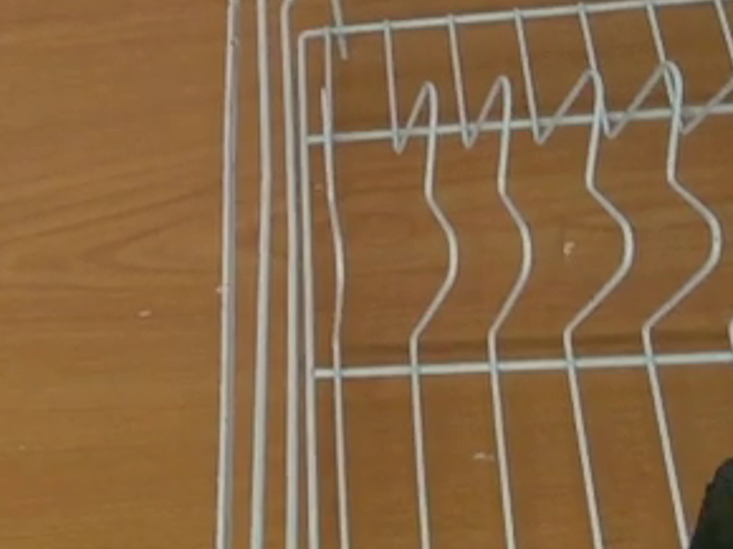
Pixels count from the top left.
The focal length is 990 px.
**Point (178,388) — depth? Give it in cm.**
43.3 cm

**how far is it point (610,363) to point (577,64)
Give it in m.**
0.150 m

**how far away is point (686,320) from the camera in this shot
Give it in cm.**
43.2 cm

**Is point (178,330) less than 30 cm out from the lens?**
no

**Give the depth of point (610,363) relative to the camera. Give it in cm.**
42.4 cm

